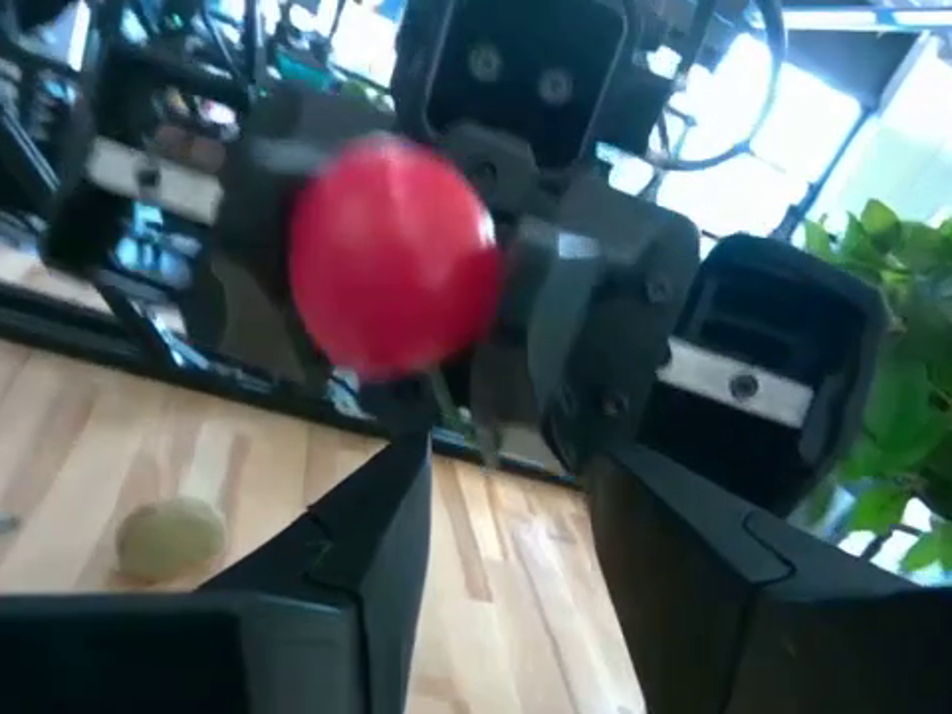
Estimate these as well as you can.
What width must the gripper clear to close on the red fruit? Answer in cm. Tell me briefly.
Side to side, the width of the red fruit is about 2.6 cm.
